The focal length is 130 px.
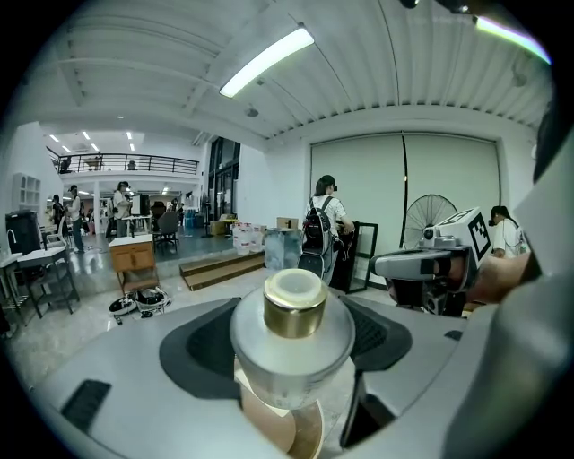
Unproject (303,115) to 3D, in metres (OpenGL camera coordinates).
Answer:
(0.282, 2.109, -2.041)

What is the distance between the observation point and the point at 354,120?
1801mm

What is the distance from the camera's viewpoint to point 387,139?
1.731 m

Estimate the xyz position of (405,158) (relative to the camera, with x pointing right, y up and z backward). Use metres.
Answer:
(1.876, 1.155, -1.616)

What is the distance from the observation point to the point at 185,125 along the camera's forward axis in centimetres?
171.0

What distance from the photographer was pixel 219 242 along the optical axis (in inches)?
132.42

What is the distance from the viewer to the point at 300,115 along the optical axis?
80.47 inches

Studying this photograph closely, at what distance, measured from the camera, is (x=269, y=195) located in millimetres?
3266

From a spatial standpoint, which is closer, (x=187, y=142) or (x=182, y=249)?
(x=182, y=249)

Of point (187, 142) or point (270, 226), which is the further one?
point (187, 142)

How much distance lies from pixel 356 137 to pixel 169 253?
166.88 inches

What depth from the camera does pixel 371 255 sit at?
1817 millimetres

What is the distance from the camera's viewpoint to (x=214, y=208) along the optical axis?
5.876 metres

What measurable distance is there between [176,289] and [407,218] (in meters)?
3.227

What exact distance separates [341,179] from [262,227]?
2.025m

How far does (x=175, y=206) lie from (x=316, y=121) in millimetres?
3791

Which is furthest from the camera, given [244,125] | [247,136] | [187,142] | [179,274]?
[187,142]

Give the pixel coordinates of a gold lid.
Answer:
(295,303)
